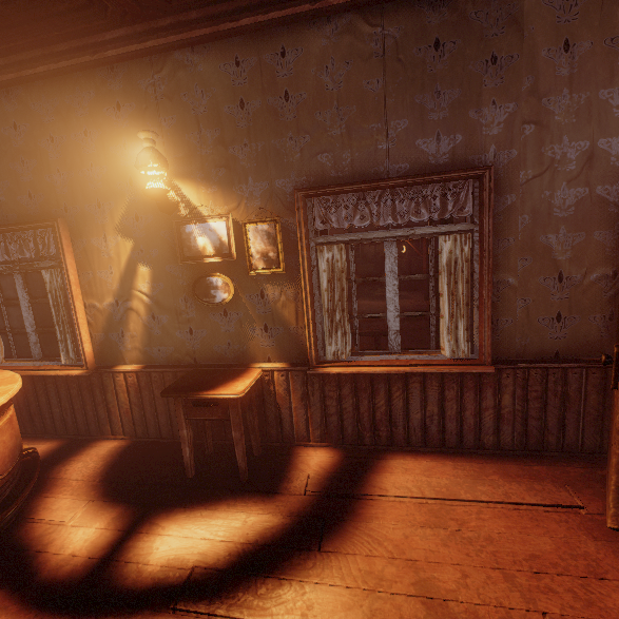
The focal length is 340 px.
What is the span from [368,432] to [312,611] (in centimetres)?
157

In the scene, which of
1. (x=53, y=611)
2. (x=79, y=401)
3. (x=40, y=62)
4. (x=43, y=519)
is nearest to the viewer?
(x=53, y=611)

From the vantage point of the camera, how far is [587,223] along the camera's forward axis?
2627 mm

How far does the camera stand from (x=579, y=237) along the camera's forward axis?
2656mm

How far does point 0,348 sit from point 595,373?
6.01 m

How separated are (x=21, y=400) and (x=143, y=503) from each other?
2.42 metres

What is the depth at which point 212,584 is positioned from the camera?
2025 mm

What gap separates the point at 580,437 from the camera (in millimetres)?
2903

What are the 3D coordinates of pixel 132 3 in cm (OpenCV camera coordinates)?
(-139, -240, 262)

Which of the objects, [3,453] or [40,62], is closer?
[3,453]

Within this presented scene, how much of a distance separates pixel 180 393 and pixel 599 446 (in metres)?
3.56

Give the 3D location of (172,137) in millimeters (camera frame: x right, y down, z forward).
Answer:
(-1262, -1581, 3079)

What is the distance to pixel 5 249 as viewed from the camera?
3.56 meters

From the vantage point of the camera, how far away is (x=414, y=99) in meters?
2.68

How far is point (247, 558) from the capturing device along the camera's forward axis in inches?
86.9

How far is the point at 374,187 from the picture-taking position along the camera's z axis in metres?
2.78

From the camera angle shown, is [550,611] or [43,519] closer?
[550,611]

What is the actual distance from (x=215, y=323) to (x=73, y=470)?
200 cm

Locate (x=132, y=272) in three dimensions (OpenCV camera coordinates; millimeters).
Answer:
(-1809, -378, 3419)

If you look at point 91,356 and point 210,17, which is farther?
point 91,356

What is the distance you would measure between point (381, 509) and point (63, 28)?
184 inches

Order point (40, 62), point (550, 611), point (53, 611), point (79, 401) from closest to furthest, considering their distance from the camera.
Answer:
point (550, 611), point (53, 611), point (40, 62), point (79, 401)

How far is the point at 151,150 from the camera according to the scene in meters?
3.14
